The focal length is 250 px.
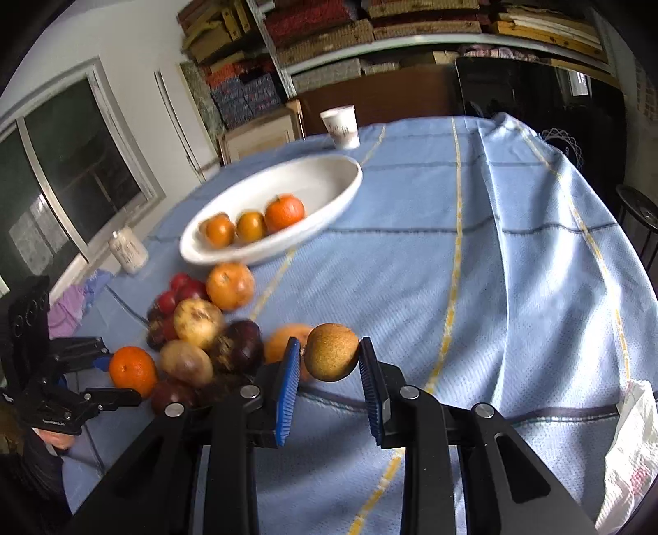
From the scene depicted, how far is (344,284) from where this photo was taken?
208 millimetres

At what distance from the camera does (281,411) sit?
0.247 ft

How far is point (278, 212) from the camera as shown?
0.252m

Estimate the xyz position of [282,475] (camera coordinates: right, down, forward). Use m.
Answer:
(-0.027, 0.108, 0.108)

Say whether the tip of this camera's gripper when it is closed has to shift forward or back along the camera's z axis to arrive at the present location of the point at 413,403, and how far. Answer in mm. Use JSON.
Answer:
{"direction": "back", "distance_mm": 57}

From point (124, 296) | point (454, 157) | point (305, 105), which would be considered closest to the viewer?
point (454, 157)

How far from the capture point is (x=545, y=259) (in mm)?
148

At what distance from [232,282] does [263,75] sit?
164.1cm

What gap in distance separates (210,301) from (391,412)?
0.203 metres

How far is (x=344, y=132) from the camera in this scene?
17.91 inches

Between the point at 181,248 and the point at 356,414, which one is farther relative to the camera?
the point at 181,248

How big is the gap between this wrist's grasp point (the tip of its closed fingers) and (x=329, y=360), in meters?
0.014

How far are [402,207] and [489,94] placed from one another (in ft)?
3.537

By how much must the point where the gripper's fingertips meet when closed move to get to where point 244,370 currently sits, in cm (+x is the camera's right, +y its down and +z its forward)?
(-6.2, 2.7, 3.4)

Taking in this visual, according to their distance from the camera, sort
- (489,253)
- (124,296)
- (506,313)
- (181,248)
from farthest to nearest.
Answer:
(124,296), (181,248), (489,253), (506,313)

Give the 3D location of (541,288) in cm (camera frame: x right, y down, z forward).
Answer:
(15.1, 0.6, 13.5)

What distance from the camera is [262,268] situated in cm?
26.0

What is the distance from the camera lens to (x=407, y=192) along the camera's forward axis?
0.923 feet

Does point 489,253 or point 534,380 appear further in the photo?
point 489,253

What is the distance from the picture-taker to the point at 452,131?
41.4 cm

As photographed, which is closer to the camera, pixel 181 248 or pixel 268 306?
pixel 268 306

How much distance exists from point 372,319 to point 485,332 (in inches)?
3.09

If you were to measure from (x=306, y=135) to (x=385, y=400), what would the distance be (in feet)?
4.948

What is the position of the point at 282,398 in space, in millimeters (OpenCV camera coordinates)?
(-17, 41, 79)

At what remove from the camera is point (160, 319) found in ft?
0.737

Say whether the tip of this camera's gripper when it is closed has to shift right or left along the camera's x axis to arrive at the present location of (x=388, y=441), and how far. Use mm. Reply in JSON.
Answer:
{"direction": "right", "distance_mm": 17}

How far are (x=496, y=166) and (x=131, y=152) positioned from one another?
172.8 cm
